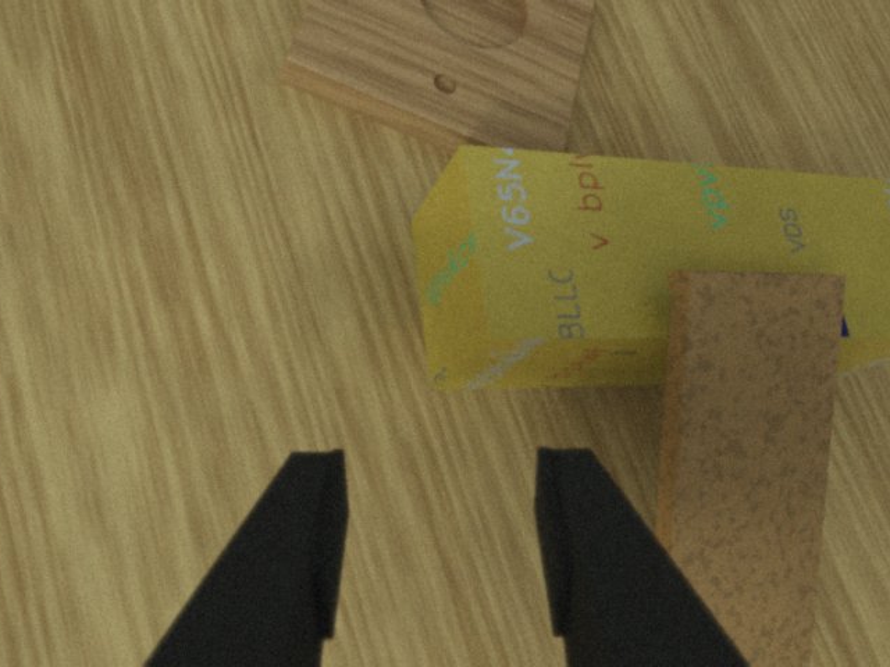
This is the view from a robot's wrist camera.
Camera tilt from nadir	29 deg
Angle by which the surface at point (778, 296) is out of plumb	63 deg
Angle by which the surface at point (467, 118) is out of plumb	90 deg
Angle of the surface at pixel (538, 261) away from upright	90 deg
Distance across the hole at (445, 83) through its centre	0.007 meters
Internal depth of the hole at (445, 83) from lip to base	0.004 meters
